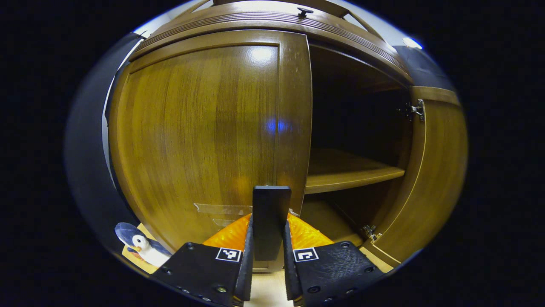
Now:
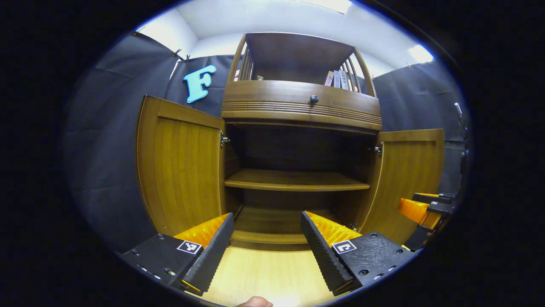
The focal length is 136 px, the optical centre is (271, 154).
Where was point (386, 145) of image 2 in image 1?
[428, 105]
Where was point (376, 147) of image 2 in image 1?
[413, 107]
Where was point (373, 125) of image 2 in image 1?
[403, 73]
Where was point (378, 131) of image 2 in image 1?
[409, 83]
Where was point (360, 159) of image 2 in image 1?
[381, 128]
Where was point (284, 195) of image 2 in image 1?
hidden
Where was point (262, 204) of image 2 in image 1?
hidden
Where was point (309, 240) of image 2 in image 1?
on the gripper
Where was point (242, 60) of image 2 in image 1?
out of view
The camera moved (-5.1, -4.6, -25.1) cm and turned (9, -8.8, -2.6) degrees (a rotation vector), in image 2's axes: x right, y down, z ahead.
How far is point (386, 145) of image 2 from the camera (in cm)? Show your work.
In image 1: (428, 105)
Lens distortion: too large to triangulate
Estimated depth ≈ 31.0 cm
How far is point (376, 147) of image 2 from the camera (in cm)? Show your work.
In image 1: (413, 107)
Lens distortion: too large to triangulate
Estimated depth ≈ 35.2 cm
